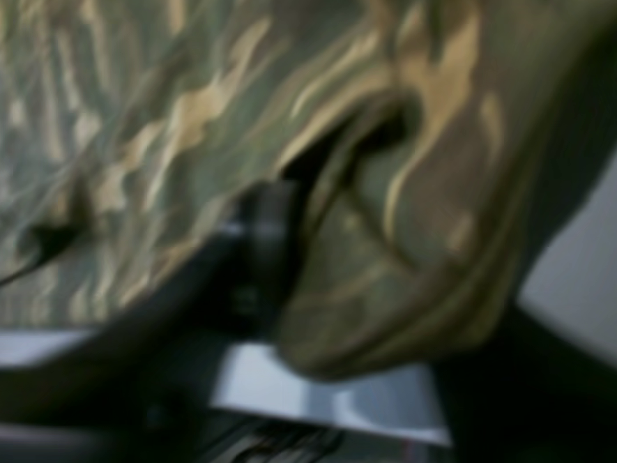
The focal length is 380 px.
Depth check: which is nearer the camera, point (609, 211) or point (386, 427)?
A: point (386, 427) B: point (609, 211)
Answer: B
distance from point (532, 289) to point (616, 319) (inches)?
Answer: 0.9 inches
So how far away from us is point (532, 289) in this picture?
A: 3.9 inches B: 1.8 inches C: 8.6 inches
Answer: A
